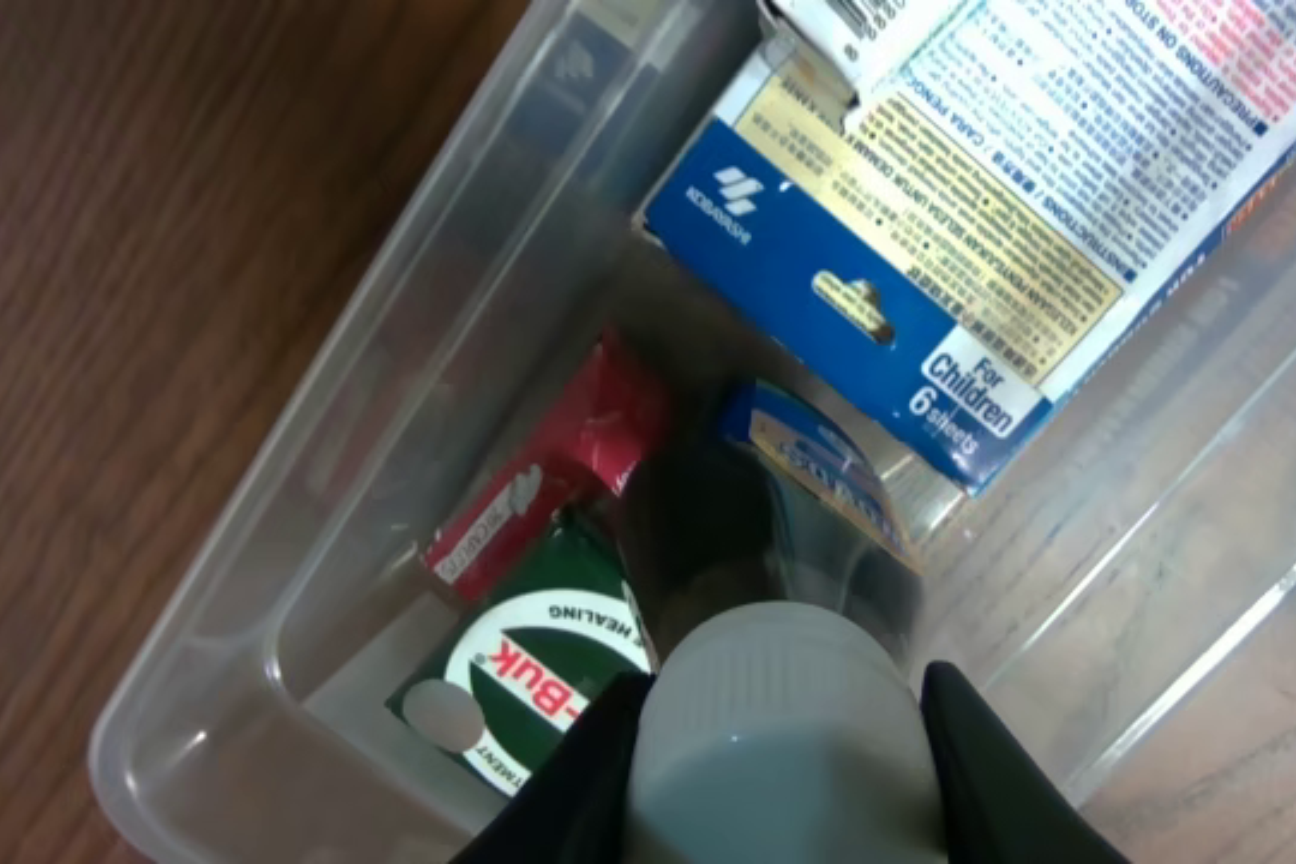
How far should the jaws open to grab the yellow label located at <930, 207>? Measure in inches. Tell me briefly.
Best guess: 1.1 in.
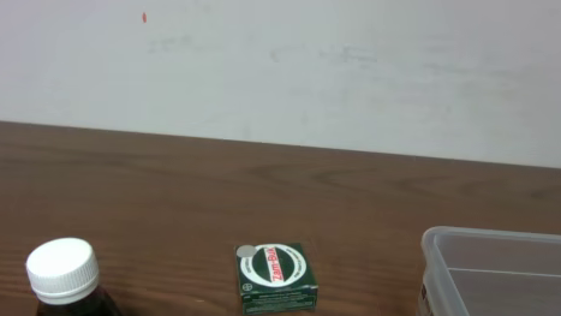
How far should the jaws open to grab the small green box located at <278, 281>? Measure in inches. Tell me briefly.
Best guess: 2.5 in.
